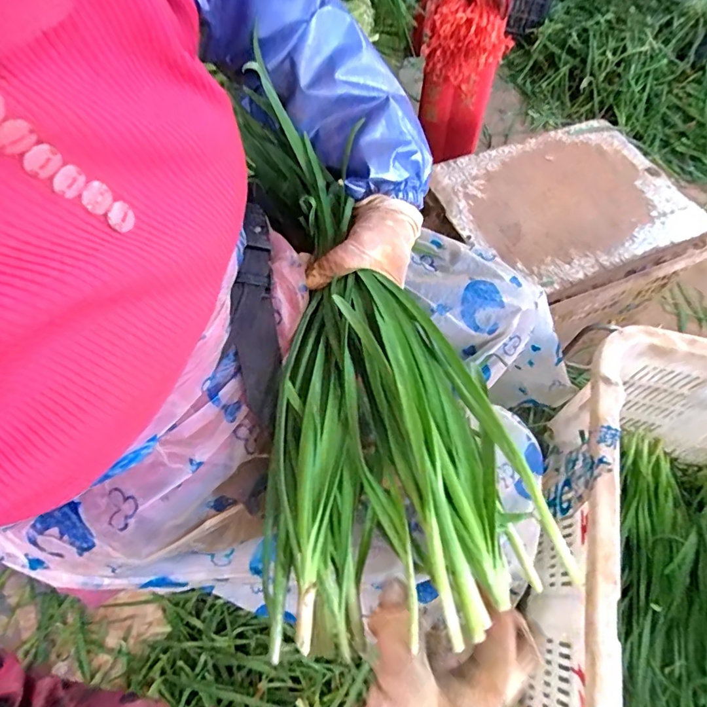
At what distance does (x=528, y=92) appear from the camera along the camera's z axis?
1261 millimetres

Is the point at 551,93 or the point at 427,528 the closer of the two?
the point at 427,528

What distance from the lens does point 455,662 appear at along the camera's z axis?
261 mm

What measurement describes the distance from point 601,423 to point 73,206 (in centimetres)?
52.0

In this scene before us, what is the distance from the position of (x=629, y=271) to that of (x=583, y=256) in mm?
92

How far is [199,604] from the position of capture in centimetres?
68.7

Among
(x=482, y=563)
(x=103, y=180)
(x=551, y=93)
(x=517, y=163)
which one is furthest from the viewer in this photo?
(x=551, y=93)

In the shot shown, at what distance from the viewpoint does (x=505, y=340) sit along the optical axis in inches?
18.16

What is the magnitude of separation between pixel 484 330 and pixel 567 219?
0.414 meters

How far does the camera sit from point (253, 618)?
2.157ft

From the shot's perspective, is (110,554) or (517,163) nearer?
(110,554)

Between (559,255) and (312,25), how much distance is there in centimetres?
52.6

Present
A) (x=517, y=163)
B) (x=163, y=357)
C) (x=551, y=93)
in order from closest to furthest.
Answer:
(x=163, y=357) → (x=517, y=163) → (x=551, y=93)

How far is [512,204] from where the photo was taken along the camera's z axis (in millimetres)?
755

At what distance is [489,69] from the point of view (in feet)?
2.629

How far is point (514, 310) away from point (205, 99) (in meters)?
0.335

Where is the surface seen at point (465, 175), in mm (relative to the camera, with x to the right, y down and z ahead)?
(192, -305, 768)

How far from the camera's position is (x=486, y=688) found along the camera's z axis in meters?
0.250

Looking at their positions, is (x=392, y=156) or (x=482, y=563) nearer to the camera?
(x=482, y=563)

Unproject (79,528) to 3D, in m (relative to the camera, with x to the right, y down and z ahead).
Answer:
(-0.176, 0.113, 0.287)

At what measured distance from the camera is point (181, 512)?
11.95 inches

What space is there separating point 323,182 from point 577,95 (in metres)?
1.178

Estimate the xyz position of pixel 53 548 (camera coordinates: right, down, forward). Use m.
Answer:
(-0.197, 0.128, 0.294)
